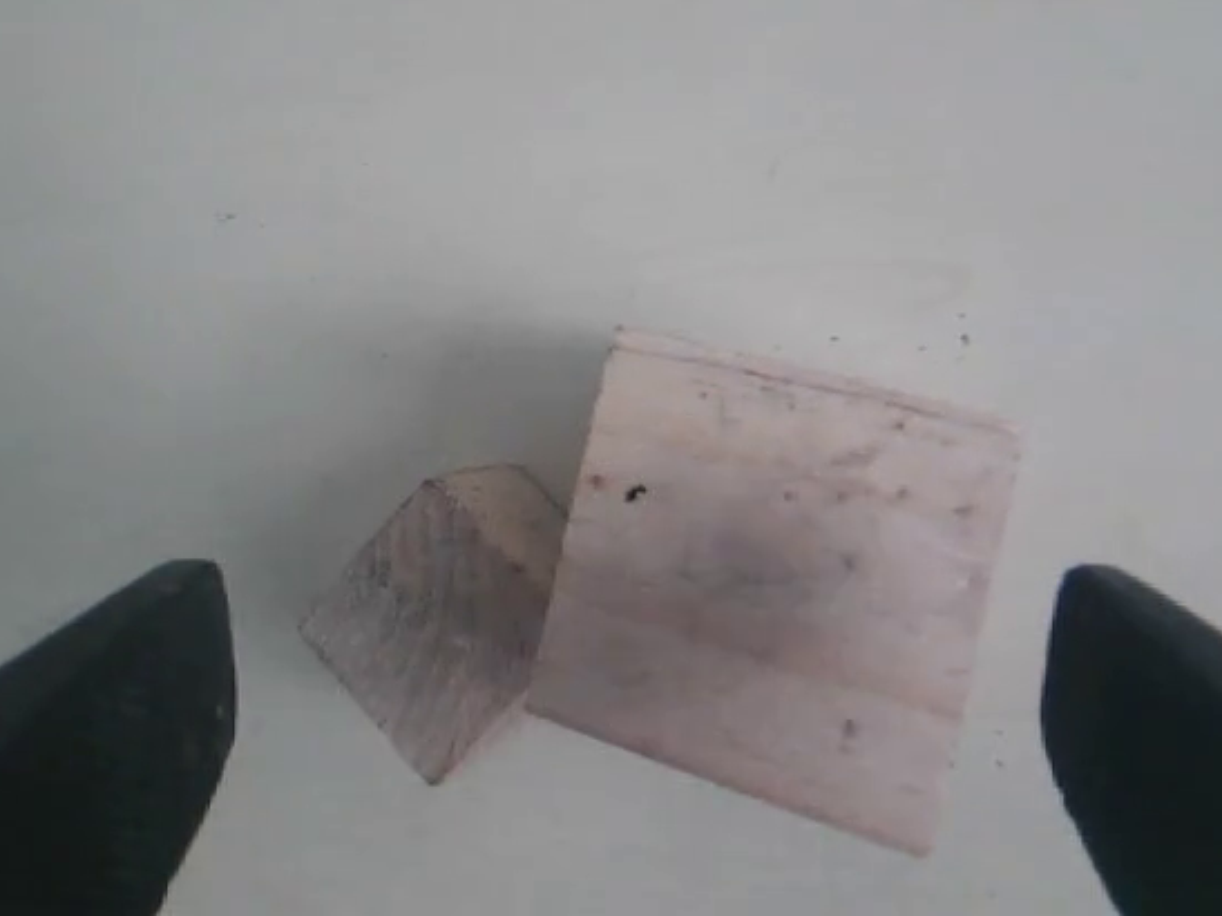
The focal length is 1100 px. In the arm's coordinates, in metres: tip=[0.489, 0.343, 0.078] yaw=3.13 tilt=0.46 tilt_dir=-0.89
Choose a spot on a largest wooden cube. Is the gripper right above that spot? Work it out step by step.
Largest wooden cube: pixel (783, 546)
Spot straight below the gripper: (712, 557)
Offset right in the image ≈ 0.010 m
Offset up in the image ≈ 0.002 m
Image right, in the arm's axes = (cos(yaw), sin(yaw)) = (cos(3.13), sin(3.13)) = (-1.000, 0.012)
Image up, in the arm's axes = (-sin(yaw), cos(yaw)) = (-0.012, -1.000)
Move = offset right × image right + offset up × image up = 0.010 × (-1.000, 0.012) + 0.002 × (-0.012, -1.000) = (-0.010, -0.002) m
New position = tip + move = (0.489, 0.343) + (-0.010, -0.002) = (0.479, 0.341) m
Distance to move = √((-0.010)² + (-0.002)²) = 0.010 m
Lined up (within 0.02 m)? 0.010 < 0.02, so yes
